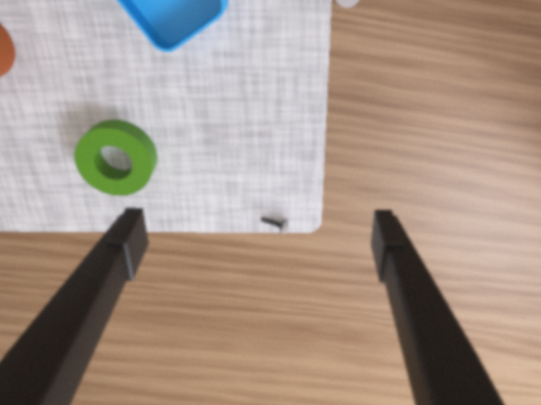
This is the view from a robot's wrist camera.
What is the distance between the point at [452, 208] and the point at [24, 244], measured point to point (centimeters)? 41.6
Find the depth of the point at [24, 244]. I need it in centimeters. 48.2
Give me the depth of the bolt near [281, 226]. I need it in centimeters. 44.7
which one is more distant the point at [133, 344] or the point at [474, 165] point at [133, 344]
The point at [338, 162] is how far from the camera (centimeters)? 42.0
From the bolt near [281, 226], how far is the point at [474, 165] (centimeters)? 18.3
